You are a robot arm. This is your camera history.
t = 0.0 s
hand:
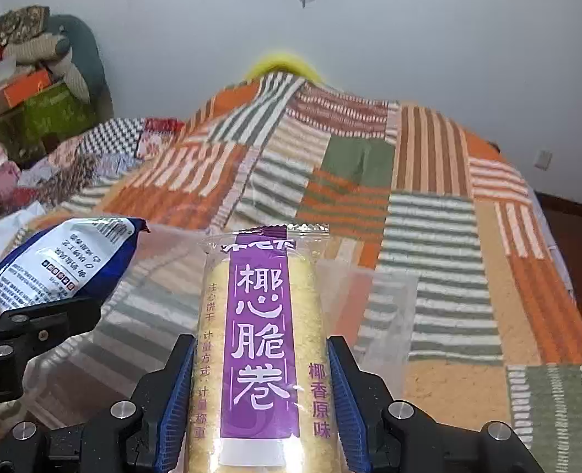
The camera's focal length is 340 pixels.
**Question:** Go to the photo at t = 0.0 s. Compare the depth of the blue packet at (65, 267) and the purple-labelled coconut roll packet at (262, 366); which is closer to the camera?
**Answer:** That would be the purple-labelled coconut roll packet.

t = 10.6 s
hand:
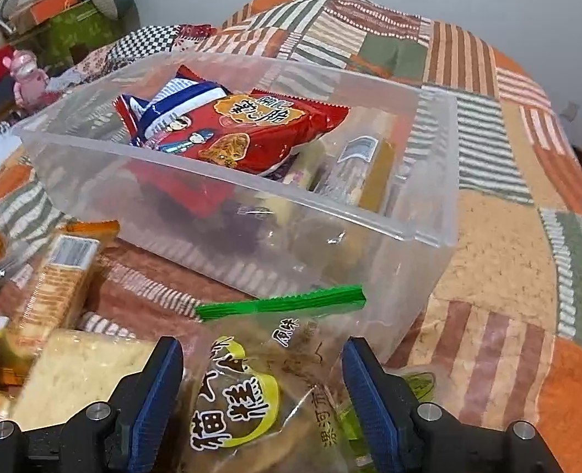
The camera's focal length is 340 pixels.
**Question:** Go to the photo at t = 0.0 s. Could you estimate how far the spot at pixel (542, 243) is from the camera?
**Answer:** It's roughly 35 centimetres from the lens.

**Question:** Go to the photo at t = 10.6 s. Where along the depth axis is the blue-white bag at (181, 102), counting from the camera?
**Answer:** The camera is 22 centimetres from the blue-white bag at (181, 102).

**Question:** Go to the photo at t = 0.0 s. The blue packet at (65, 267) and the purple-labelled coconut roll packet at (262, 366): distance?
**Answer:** roughly 11 centimetres

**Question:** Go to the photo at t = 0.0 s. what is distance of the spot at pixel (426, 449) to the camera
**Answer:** Around 6 centimetres.

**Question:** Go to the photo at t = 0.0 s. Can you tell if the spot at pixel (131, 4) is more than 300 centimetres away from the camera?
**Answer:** no

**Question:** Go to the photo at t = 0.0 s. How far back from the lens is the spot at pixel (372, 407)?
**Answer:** Around 8 centimetres.

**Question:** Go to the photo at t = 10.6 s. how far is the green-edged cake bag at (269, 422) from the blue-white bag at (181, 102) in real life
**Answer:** Roughly 21 centimetres.

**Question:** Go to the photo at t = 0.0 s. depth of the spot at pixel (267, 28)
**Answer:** It's roughly 120 centimetres from the lens.

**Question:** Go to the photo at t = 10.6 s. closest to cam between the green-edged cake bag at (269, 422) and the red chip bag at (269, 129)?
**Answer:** The green-edged cake bag is closest.

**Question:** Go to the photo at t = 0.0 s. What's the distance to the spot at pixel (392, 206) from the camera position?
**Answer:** It's about 44 centimetres away.

